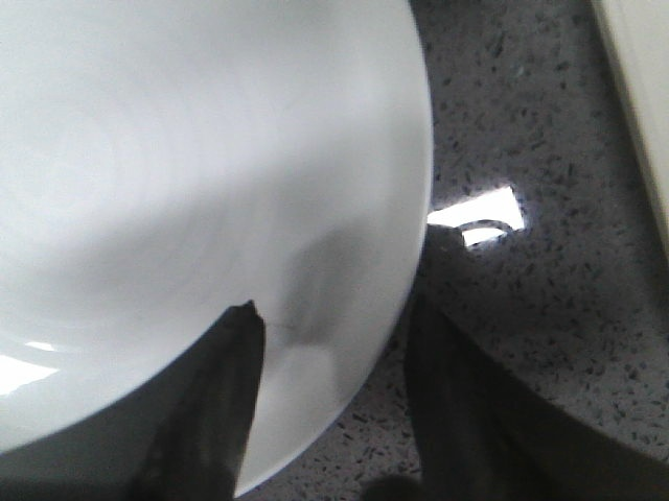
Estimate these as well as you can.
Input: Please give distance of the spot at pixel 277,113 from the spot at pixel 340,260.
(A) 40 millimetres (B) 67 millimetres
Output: A
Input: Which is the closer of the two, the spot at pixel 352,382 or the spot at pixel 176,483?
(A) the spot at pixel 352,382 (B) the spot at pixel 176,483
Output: B
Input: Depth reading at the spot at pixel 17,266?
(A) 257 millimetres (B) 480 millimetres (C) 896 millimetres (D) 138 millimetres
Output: D
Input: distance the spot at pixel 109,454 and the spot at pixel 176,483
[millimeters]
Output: 11 millimetres.
